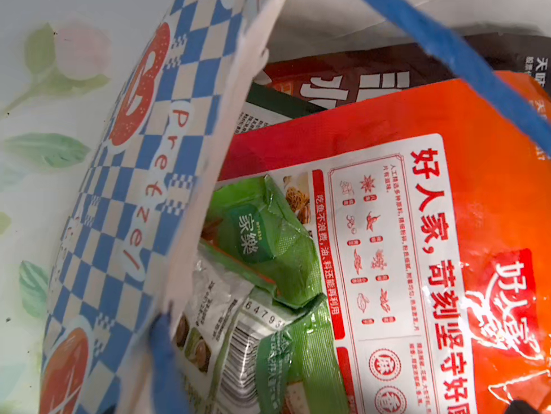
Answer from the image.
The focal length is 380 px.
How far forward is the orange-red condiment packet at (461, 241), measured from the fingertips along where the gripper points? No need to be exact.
0.06 meters.

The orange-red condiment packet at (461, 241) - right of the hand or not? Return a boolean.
True

